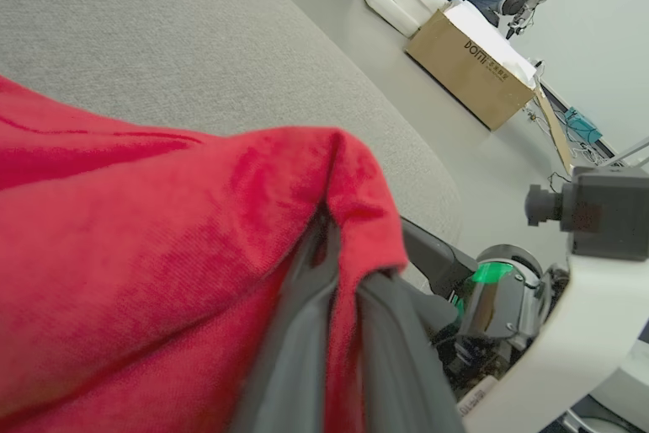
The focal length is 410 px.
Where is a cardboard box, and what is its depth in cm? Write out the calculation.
Position in the image: (450, 55)
Opposite edges: (428, 21), (522, 107)
Size in the image = sqrt((522 - 428)^2 + (107 - 21)^2) = 127 px
Real size ≈ 57.7 cm
Depth = focal length * real size / size in the image = 410 * 57.7 / 127 = 186.3 cm
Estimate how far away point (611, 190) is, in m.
0.139
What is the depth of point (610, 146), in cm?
339.2
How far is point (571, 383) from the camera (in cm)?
12.0
